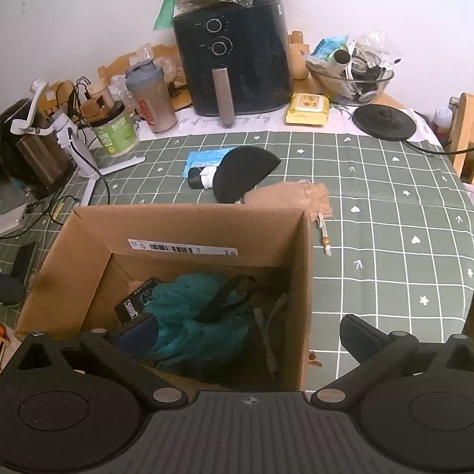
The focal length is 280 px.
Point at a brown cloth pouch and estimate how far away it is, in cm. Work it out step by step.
Location: (310, 197)
Endpoints: (243, 197), (329, 202)
Size in pixels = sqrt((329 - 243)^2 + (202 - 197)^2) = 86 px
True size ≈ 13.1 cm
Distance from the camera = focal length * true size / size in pixels = 280 * 13.1 / 86 = 42.7 cm
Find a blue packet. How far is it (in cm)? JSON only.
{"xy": [205, 157], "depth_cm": 52.6}
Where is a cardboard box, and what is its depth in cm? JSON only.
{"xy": [89, 269], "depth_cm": 29.8}
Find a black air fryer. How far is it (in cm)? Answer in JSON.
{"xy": [232, 46], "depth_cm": 46.9}
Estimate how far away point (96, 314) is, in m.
0.311
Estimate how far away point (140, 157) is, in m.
0.590
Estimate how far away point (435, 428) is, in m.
0.038
